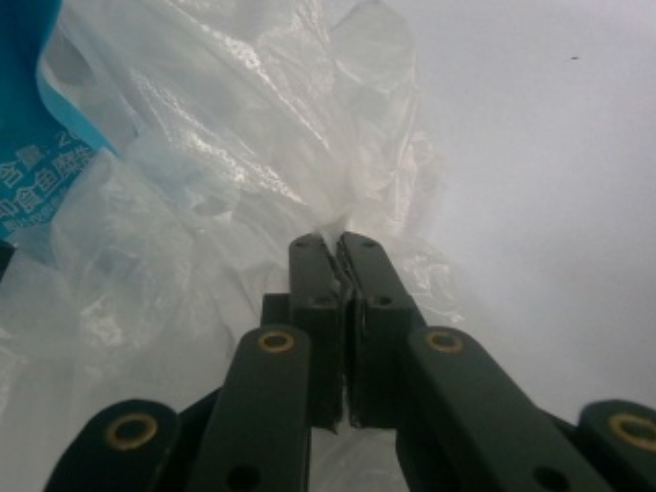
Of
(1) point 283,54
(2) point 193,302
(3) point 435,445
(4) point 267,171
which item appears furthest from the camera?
(1) point 283,54

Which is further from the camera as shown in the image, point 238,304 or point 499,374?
point 238,304

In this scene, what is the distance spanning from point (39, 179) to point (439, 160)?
0.356 feet

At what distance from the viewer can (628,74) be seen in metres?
0.167

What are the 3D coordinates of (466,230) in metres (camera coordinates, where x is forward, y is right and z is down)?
(0.128, 0.038, -0.004)

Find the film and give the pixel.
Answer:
(251, 132)

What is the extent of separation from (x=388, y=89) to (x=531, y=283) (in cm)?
7.5

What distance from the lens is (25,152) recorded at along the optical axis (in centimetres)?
9.3

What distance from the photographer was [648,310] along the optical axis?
0.119m

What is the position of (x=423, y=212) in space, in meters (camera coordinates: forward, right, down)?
(0.117, 0.024, -0.009)

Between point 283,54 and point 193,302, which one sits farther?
point 283,54

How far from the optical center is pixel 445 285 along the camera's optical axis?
4.39 inches

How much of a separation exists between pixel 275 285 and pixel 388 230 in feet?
0.098

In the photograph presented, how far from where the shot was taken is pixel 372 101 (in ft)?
0.468

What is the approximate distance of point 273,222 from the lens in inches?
4.35

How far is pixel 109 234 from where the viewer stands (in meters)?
0.101

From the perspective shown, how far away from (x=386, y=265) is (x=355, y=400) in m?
0.026

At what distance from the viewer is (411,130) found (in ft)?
0.446
